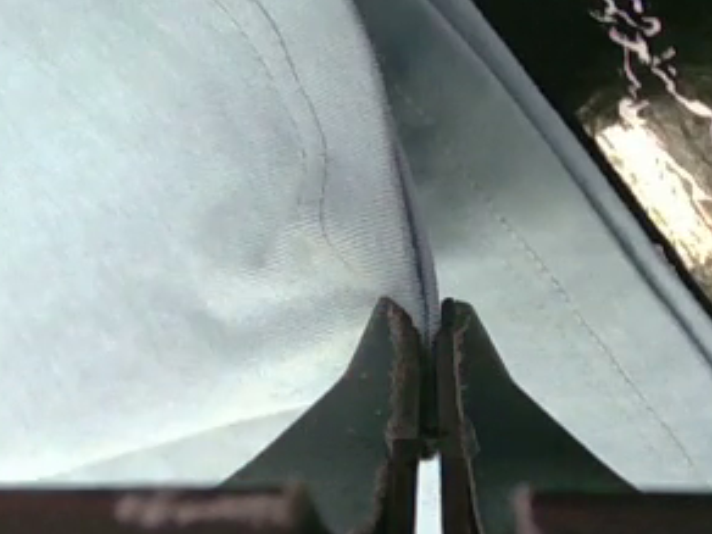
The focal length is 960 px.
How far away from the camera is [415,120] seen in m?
0.164

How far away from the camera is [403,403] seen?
0.339 ft

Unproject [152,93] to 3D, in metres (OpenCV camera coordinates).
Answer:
(-0.036, -0.031, 0.173)

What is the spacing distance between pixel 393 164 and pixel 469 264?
0.118ft

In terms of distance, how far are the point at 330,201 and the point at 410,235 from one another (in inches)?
0.67

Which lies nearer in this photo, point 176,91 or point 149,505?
point 149,505

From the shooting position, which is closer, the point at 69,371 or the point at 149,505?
the point at 149,505

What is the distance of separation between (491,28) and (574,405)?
8.2 centimetres

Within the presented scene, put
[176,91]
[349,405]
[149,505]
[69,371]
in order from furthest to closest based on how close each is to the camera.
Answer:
1. [69,371]
2. [176,91]
3. [349,405]
4. [149,505]

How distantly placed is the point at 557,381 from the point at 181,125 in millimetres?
88

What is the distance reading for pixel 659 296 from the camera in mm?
169

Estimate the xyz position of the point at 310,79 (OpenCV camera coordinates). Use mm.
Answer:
(-7, -31, 155)

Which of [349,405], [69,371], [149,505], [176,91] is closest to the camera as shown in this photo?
[149,505]

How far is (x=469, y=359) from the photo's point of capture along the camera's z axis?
116 mm

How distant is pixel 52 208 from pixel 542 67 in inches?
4.14

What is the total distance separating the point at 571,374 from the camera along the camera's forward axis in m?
0.188

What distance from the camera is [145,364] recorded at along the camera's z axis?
0.209m

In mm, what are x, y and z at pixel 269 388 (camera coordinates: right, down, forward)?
(-17, 24, 198)

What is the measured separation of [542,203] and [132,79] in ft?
0.251

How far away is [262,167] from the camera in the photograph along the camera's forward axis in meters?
0.168

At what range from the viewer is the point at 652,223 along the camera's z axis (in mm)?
161

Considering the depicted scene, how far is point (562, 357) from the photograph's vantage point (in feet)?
0.610
